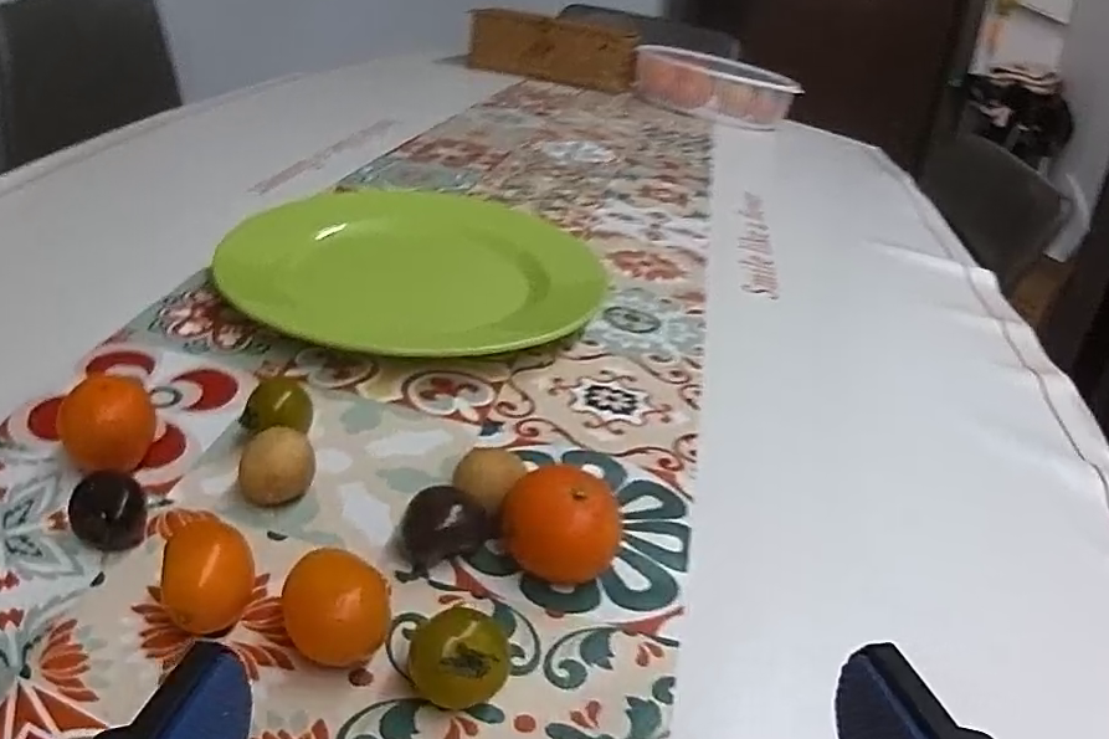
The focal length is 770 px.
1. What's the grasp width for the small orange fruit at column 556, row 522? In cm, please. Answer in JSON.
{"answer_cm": 4.0}
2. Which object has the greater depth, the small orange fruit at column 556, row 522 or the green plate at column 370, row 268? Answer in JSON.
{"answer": "green plate"}
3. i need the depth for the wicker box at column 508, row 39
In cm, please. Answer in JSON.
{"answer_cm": 108.2}
